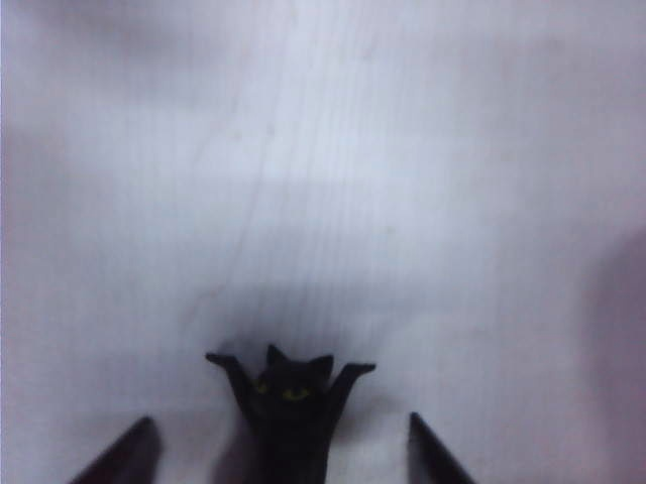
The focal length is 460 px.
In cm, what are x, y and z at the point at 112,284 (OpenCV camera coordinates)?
(-5.6, 1.2, 12.0)

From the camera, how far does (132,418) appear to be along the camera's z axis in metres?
0.118

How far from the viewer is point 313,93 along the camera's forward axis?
0.137 m

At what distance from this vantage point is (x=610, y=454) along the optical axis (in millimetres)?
145

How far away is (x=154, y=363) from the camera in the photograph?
0.121m

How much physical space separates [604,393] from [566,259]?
0.044 metres

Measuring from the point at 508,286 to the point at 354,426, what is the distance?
63 mm

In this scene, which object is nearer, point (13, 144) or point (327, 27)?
point (13, 144)

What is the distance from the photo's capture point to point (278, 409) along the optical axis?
0.348ft

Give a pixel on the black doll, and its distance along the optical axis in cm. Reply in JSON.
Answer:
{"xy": [288, 404], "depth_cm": 10.6}

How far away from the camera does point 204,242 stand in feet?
0.414

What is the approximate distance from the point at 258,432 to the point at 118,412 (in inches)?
1.50

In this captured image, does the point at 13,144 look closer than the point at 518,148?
Yes

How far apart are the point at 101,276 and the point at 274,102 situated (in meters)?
0.067

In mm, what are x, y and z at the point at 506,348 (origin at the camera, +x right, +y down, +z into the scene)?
(54, 33, 141)

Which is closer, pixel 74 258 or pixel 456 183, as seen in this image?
pixel 74 258

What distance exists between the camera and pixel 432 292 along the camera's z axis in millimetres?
138

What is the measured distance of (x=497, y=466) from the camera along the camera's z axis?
13.7 centimetres
